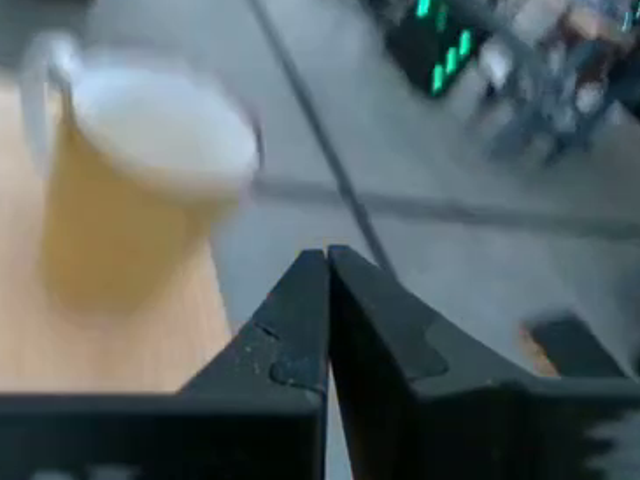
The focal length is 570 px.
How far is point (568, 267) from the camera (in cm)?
263.2
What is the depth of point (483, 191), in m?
2.783
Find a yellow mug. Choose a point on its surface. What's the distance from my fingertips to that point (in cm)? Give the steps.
Where the fingertips would meet: pixel (318, 281), depth: about 10.9 cm
Yellow mug: pixel (148, 160), depth: about 23.9 cm
Ahead = object depth - fingertip depth = 23.9 - 10.9 = 13.0 cm
Right of the fingertips: about -5.9 cm
Down from the fingertips: about -2.9 cm
Distance = sqrt(ahead^2 + right^2 + down^2) = sqrt(13.0^2 + (-5.9)^2 + (-2.9)^2) = 14.6 cm
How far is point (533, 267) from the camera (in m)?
2.501
